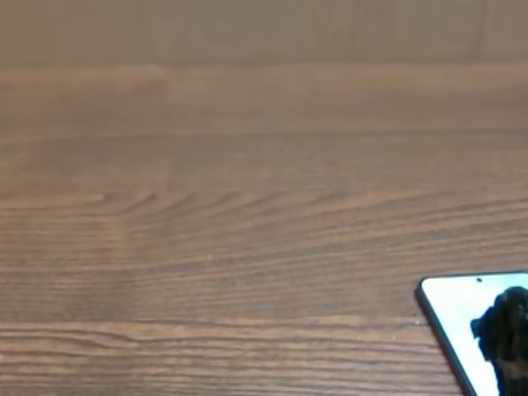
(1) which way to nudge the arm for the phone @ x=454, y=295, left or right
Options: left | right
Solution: right
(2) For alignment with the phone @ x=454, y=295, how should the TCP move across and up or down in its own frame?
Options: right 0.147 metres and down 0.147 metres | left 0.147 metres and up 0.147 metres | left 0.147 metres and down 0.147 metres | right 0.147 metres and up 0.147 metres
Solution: right 0.147 metres and down 0.147 metres
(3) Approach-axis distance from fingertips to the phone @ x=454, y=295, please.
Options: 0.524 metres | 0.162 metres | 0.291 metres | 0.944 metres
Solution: 0.162 metres
